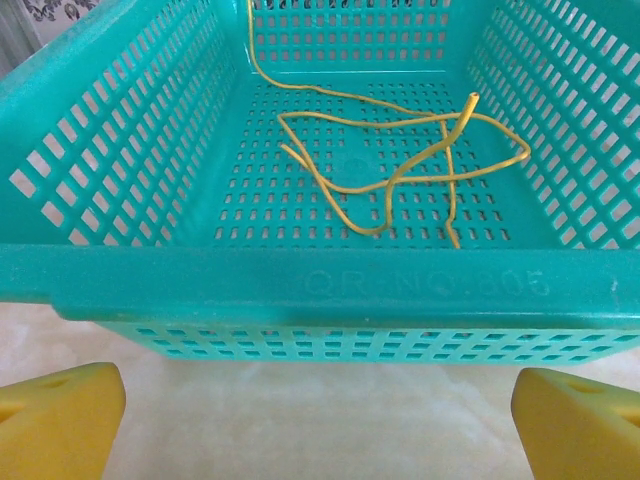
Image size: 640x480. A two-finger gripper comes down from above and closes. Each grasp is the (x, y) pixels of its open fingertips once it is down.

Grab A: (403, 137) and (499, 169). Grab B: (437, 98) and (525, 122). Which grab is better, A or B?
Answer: A

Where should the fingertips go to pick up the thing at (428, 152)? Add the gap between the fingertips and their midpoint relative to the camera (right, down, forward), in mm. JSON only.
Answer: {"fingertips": [[305, 210], [343, 184]], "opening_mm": 32, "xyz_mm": [7, -27, 235]}

